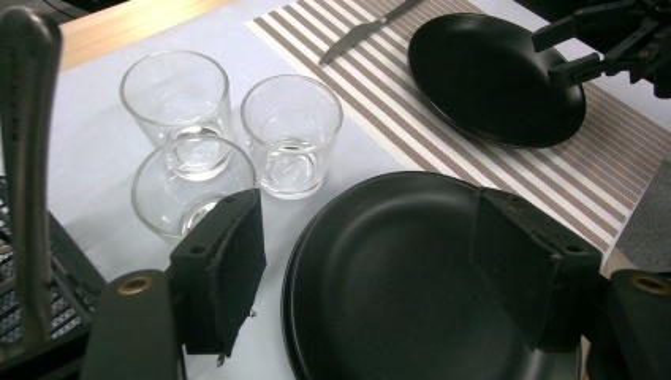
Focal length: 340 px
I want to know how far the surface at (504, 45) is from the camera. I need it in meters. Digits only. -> 0.437
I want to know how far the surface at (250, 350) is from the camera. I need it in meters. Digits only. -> 0.246
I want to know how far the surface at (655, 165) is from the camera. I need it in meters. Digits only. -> 0.390
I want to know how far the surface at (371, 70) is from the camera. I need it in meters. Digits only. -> 0.402
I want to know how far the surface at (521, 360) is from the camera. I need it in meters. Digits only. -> 0.248
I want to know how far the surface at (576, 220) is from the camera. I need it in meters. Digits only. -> 0.340
